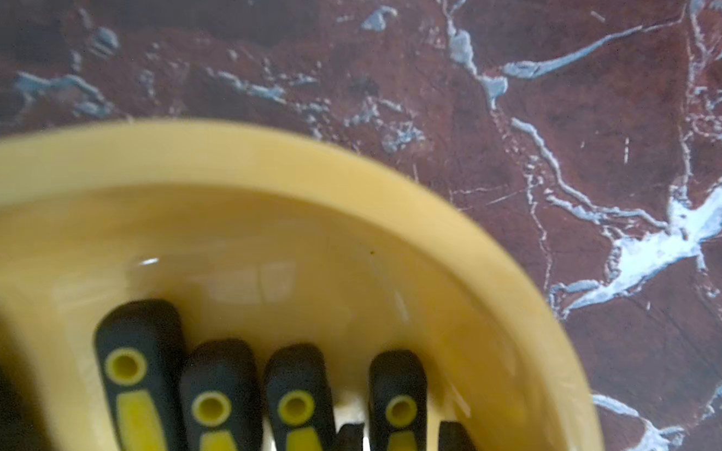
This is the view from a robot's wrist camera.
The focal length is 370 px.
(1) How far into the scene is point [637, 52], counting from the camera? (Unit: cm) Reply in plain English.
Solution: The distance from the camera to point [637, 52] is 10.5 cm.
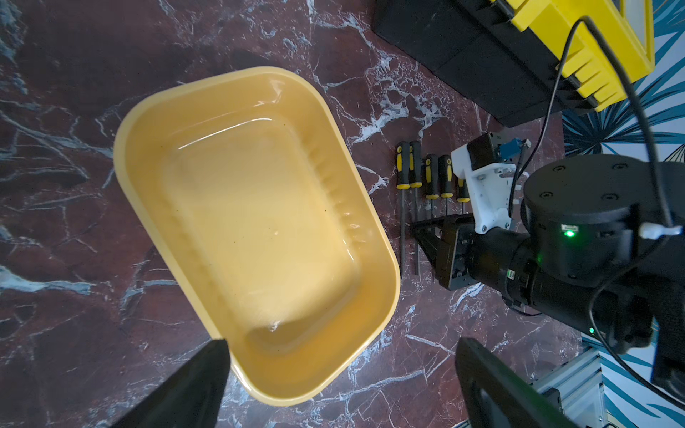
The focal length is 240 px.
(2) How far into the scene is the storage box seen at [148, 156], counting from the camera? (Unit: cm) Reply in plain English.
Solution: The distance from the camera to the storage box seen at [148, 156] is 19.3 cm.
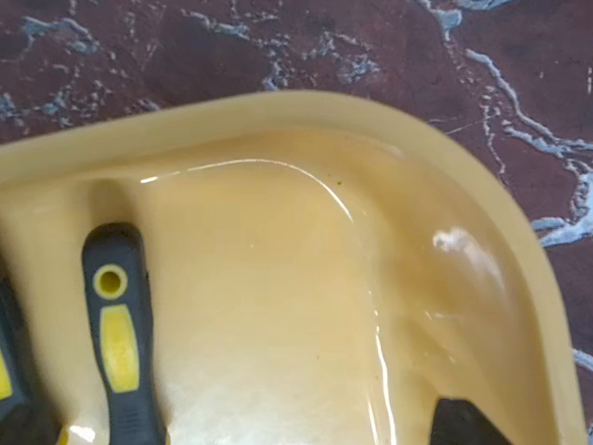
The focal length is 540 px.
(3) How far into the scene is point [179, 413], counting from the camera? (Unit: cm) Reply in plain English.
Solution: The distance from the camera to point [179, 413] is 16.4 cm.
